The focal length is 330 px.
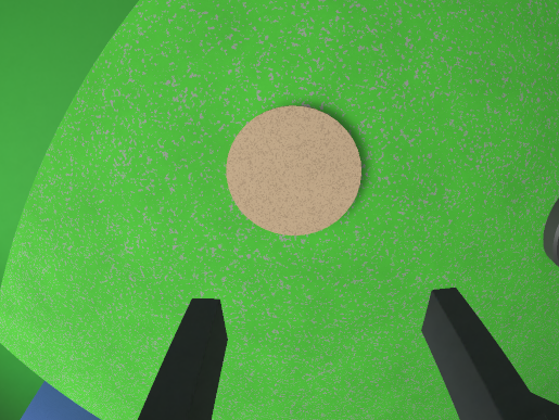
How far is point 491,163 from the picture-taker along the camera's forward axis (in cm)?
22.1

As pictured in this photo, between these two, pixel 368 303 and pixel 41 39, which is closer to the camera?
pixel 368 303

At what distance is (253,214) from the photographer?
244 mm

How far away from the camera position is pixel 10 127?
3.061ft

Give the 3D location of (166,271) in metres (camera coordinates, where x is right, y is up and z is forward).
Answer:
(-0.100, -0.054, 0.273)

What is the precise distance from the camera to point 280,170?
230 mm

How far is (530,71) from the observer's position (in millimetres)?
189

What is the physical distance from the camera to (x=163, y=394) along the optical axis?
60mm

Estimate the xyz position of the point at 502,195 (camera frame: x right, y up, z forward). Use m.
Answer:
(0.188, 0.013, 0.231)

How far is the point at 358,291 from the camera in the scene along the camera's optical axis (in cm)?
27.2

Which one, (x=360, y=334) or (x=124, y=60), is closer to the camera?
(x=124, y=60)

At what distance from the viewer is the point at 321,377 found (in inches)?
12.56

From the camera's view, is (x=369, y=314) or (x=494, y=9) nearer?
(x=494, y=9)

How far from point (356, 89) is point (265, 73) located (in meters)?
0.063

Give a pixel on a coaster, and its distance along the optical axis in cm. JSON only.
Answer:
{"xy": [293, 170], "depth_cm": 22.9}

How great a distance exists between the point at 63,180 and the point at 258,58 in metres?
0.197

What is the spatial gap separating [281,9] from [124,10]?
0.899 metres

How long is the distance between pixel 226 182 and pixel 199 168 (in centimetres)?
2.3
